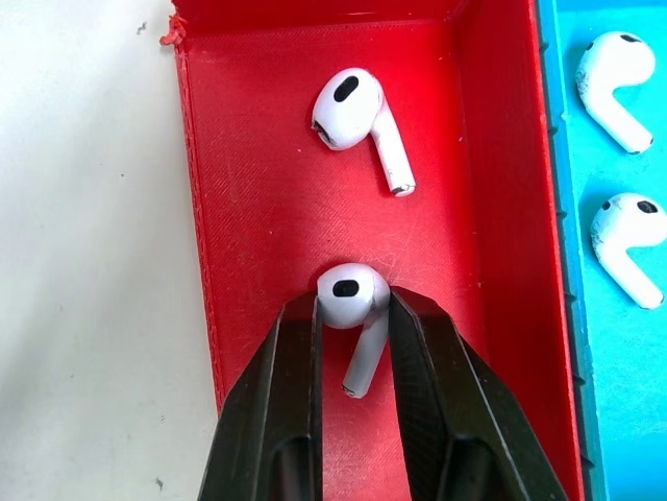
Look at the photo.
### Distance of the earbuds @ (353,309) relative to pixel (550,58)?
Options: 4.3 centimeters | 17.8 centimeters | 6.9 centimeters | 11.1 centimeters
6.9 centimeters

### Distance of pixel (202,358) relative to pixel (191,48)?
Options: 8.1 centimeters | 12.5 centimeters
8.1 centimeters

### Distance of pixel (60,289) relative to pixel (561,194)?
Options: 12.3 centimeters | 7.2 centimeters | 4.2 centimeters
12.3 centimeters

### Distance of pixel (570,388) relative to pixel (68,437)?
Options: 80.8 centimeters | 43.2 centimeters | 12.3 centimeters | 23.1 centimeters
12.3 centimeters

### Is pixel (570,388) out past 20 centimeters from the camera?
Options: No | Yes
No

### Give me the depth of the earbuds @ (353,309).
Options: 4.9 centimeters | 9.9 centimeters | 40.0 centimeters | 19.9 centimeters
9.9 centimeters

